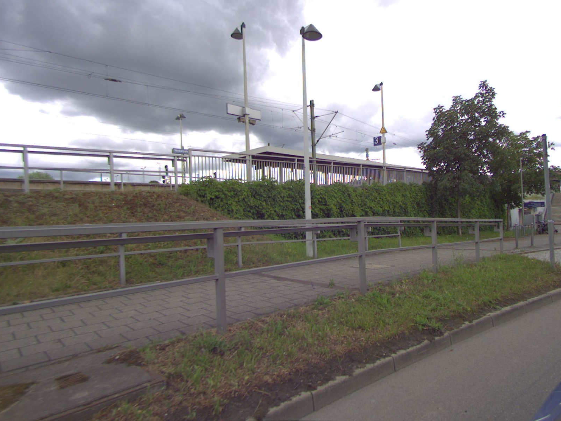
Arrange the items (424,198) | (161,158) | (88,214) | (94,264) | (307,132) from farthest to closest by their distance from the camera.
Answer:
(424,198)
(161,158)
(307,132)
(88,214)
(94,264)

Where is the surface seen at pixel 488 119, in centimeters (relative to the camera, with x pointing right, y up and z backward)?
(1234, 516, -2002)

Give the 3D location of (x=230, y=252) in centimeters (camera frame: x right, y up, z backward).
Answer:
(-114, -93, -805)

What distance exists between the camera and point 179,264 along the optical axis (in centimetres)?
696

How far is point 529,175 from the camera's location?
2936 cm

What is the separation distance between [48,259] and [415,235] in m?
17.9

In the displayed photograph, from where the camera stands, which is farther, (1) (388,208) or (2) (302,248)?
(1) (388,208)

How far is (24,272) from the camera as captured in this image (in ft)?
18.7

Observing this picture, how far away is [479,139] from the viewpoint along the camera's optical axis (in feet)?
66.1

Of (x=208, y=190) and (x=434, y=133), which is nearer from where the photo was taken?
(x=208, y=190)

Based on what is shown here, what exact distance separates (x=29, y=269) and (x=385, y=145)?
17907mm

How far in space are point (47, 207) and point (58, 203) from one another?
258 millimetres

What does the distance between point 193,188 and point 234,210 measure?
1353 millimetres

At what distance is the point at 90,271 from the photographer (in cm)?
621

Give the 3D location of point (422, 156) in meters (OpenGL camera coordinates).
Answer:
(8.74, 3.17, -21.00)

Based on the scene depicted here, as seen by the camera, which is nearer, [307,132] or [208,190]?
[307,132]

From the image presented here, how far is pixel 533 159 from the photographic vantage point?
91.0ft

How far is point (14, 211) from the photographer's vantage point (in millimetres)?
6967

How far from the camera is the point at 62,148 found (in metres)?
8.48

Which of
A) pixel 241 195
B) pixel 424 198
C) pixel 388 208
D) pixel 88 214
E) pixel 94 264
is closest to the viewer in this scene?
pixel 94 264

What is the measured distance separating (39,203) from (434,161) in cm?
1884

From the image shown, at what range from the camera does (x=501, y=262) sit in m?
7.51

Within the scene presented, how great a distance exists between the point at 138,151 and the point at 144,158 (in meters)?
0.32
